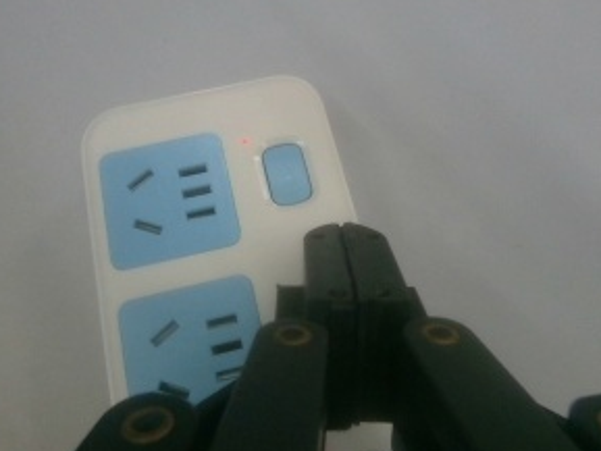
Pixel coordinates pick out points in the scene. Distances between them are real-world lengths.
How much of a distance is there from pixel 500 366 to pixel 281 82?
0.101 m

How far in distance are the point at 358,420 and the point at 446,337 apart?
2.4 cm

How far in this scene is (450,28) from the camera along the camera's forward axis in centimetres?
17.6

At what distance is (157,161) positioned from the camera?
125 millimetres

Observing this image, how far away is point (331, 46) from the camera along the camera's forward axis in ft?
0.565

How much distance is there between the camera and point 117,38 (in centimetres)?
17.1

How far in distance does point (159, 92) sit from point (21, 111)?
0.049 meters

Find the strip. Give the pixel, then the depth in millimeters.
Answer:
(204, 219), 121 millimeters

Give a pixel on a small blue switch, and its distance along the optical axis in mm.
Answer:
(285,173), 126 mm

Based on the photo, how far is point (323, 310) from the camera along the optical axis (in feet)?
0.253

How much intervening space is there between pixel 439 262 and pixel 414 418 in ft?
0.290

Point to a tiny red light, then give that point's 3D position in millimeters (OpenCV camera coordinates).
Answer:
[244,140], at (-16, -24, 128)

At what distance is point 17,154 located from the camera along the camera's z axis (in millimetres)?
156

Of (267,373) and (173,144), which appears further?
(173,144)

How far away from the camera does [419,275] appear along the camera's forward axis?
148mm

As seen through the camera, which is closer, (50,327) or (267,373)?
(267,373)

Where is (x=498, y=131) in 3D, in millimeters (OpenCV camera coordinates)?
(72, -34, 164)

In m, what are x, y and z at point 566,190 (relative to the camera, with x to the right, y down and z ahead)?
(0.093, -0.012, 0.158)

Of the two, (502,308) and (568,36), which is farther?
(568,36)

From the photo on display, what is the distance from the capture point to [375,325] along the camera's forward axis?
3.05 inches
